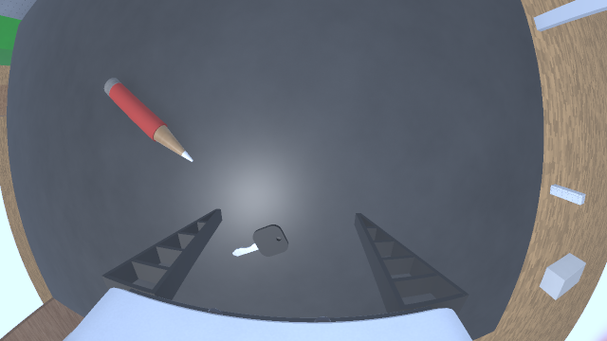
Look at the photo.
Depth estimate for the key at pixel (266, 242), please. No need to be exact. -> About 0.18 metres.
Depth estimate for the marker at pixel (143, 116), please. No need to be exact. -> About 0.16 metres.
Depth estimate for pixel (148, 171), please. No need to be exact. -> About 0.18 metres.
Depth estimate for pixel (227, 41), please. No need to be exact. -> About 0.16 metres.
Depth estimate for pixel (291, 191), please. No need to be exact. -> About 0.18 metres.
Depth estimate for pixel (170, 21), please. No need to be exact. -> About 0.16 metres.
